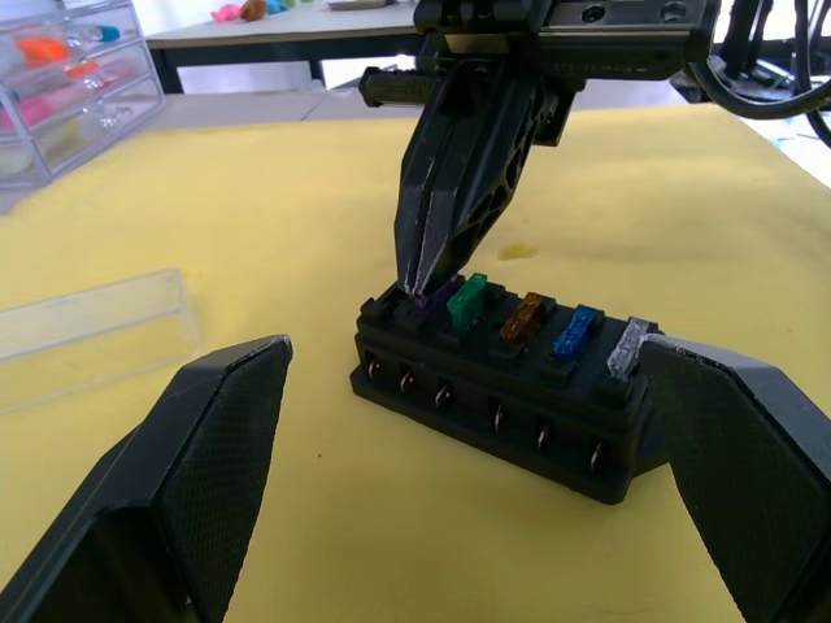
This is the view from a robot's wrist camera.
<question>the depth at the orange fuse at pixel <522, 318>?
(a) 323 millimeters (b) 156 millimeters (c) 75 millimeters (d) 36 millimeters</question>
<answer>(b)</answer>
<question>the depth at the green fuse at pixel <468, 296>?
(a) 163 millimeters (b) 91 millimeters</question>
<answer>(a)</answer>
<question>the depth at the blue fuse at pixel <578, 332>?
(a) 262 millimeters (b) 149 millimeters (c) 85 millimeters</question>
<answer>(b)</answer>
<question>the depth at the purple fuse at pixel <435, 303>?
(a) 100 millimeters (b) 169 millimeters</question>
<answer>(b)</answer>
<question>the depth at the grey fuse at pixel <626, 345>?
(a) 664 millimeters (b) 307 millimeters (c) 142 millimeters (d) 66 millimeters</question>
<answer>(c)</answer>
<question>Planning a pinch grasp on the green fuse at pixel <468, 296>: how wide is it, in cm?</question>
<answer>1.0 centimeters</answer>
